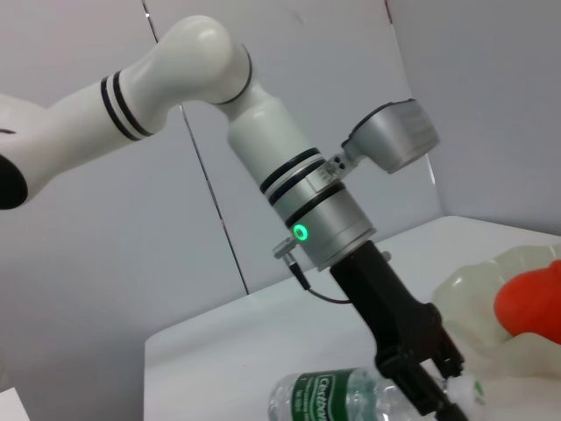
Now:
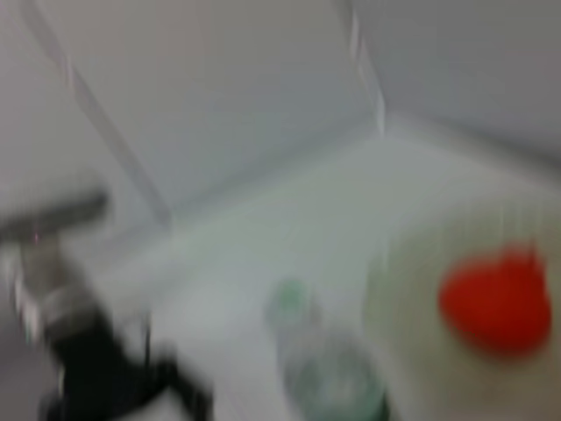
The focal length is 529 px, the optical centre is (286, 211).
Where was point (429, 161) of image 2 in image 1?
[492, 222]
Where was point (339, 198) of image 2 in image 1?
[407, 247]
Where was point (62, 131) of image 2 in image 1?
[184, 164]
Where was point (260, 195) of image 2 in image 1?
hidden
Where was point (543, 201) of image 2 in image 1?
out of view
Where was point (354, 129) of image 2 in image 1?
[422, 197]
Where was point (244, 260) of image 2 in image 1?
[319, 287]
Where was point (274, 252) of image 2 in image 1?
hidden
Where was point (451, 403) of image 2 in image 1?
[513, 354]
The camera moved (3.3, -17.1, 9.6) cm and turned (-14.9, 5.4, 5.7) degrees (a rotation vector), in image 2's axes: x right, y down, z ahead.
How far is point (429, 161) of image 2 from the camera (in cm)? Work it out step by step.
Match in image 1: (492, 222)
Lens distortion: small
Corrected for the turn = (492, 222) rotated by (14.9, -5.4, -5.7) degrees = (435, 66)
Shift in y = 66 - 161 = -95 px
Pixels from centre = 66 - 211 = -145 px
Depth = (focal length · move down - pixels from centre · move ahead) / shift = (529 · (-17.1) - (-145) · 9.6) / (-95) = (-9045.9 - (-1392)) / (-95) = -7653.9 / (-95) = 80.6 cm
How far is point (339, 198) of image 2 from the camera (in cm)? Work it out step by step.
Match in image 1: (407, 247)
Lens distortion: small
Corrected for the turn = (407, 247) rotated by (14.9, -5.4, -5.7) degrees = (353, 99)
Shift in y = 99 - 198 = -99 px
Pixels from centre = 99 - 211 = -112 px
Depth = (focal length · move down - pixels from centre · move ahead) / shift = (529 · (-17.1) - (-112) · 9.6) / (-99) = (-9045.9 - (-1075.2)) / (-99) = -7970.7 / (-99) = 80.5 cm
